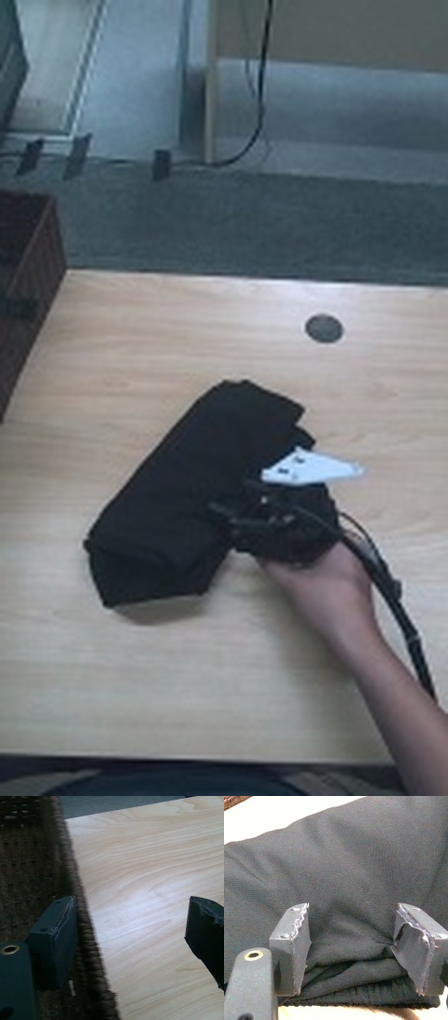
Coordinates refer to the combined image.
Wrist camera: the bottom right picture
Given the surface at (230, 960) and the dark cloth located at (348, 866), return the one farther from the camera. The dark cloth located at (348, 866)
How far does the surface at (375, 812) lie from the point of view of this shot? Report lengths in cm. Around 11.7cm
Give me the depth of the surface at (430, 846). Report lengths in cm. Around 11.9cm
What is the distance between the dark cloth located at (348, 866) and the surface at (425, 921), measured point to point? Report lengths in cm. Around 5.6cm
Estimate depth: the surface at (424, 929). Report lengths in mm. Around 77mm
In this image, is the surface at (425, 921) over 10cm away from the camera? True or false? False
